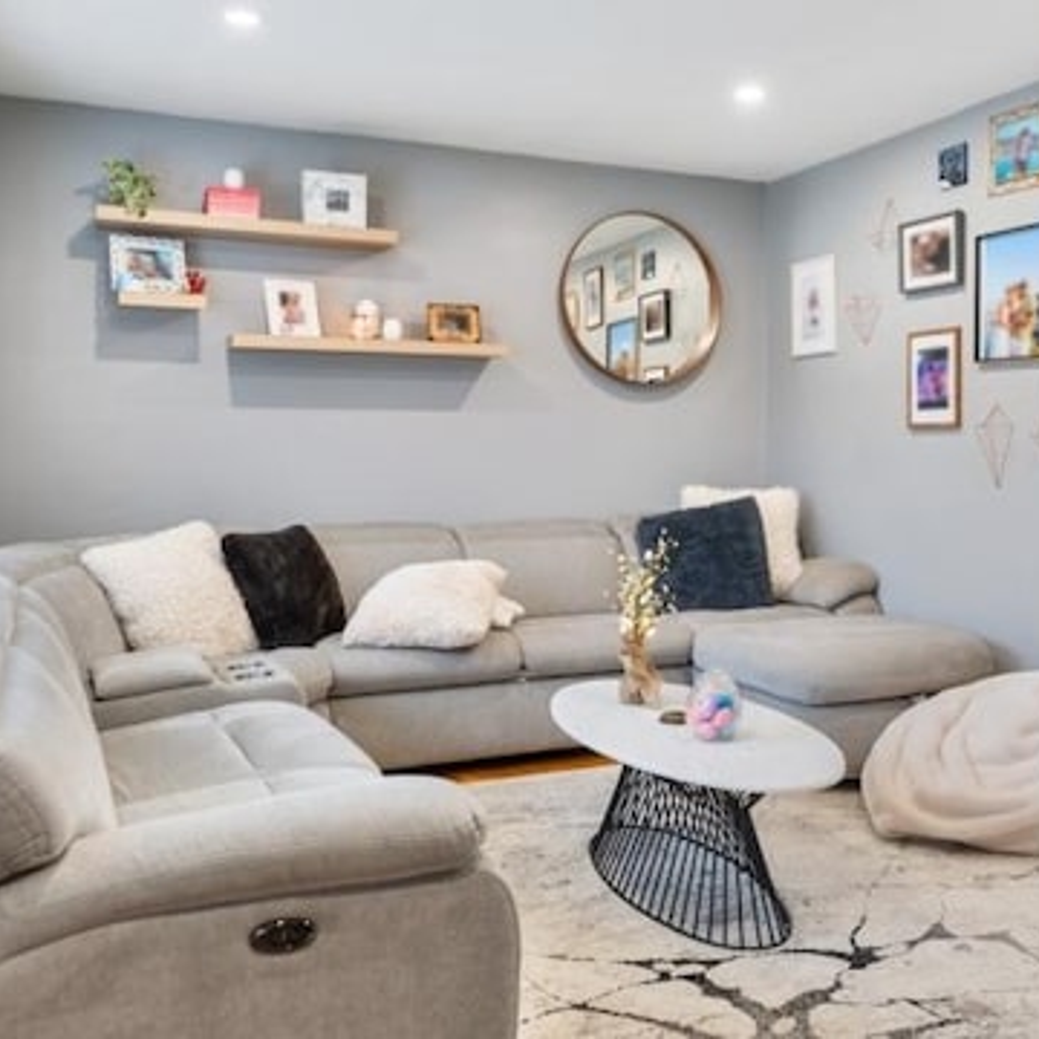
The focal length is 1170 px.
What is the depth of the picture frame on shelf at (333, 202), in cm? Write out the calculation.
Edges: (300, 199), (368, 199)
Physical size ≈ 26.9 cm
Apparent size = 368 − 300 = 68 px
Depth = focal length × physical size ÷ apparent size = 1170 × 26.9 ÷ 68 = 462.8 cm
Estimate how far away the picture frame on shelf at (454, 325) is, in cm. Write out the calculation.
Edges: (425, 323), (482, 324)
Physical size ≈ 24.2 cm
Apparent size = √((482 − 425)² + (324 − 323)²) = 57 px
Depth = focal length × physical size ÷ apparent size = 1170 × 24.2 ÷ 57 = 496.7 cm
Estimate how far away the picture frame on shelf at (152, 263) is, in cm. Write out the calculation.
Edges: (108, 264), (187, 264)
Physical size ≈ 29.2 cm
Apparent size = 187 − 108 = 79 px
Depth = focal length × physical size ÷ apparent size = 1170 × 29.2 ÷ 79 = 432.5 cm
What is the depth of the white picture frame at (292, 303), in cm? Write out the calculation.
Edges: (293, 278), (293, 337)
Physical size ≈ 23.1 cm
Apparent size = 337 − 278 = 59 px
Depth = focal length × physical size ÷ apparent size = 1170 × 23.1 ÷ 59 = 458.1 cm
